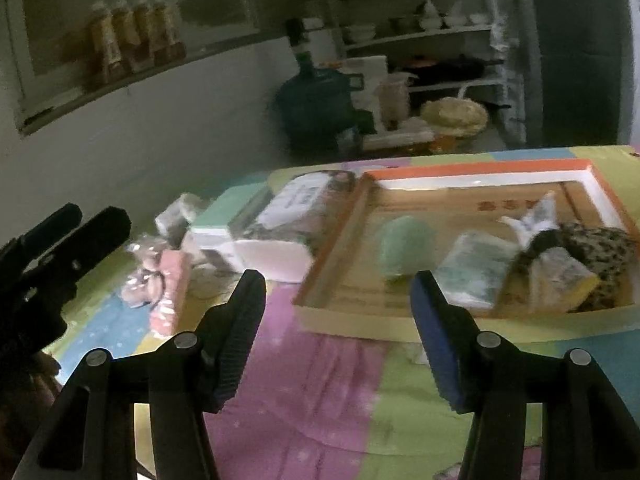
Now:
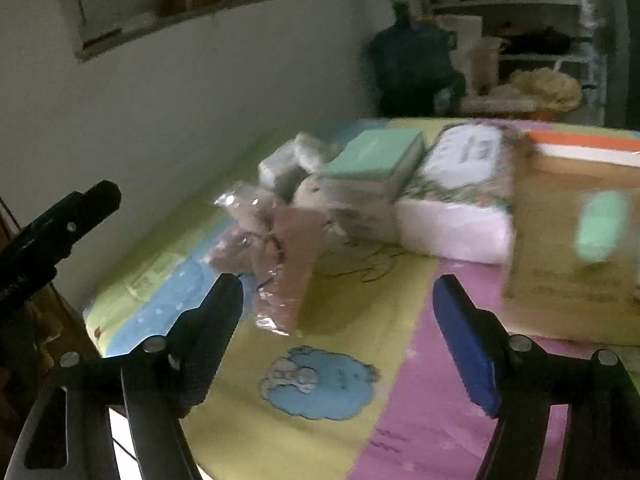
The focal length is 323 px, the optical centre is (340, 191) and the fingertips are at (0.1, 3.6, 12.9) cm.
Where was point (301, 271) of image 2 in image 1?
[178, 298]
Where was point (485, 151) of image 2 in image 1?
[308, 196]
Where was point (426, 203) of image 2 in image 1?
[251, 241]
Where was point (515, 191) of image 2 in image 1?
[326, 225]
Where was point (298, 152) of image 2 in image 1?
[182, 208]
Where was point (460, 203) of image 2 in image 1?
[272, 239]
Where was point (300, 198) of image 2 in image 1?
[185, 243]
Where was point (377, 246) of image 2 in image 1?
[235, 275]
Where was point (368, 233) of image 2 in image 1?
[228, 267]
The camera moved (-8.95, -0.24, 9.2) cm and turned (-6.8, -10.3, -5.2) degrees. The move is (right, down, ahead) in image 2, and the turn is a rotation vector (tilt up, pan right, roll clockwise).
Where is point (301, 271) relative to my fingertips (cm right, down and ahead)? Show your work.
Same point in image 1: (178, 298)
Lens distortion: too large to triangulate
Estimated depth ~ 22.4 cm
Right of the camera ~ -2.8 cm
Down from the camera ~ 5.7 cm
Offset = (right, down, depth) - fingertips = (-2.8, 5.7, 22.4) - (0.1, 3.6, 12.9) = (-2.9, 2.1, 9.5) cm
If I closed now, would that point be between the fingertips? no
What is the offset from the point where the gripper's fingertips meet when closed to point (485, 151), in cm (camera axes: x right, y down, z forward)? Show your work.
Same point in image 1: (308, 196)
Lens distortion: too large to triangulate
Estimated depth ~ 24.1 cm
Right of the camera ~ 11.7 cm
Down from the camera ~ -3.3 cm
Offset = (right, down, depth) - fingertips = (11.7, -3.3, 24.1) - (0.1, 3.6, 12.9) = (11.6, -6.9, 11.2) cm
If I closed now, would that point be between the fingertips? no
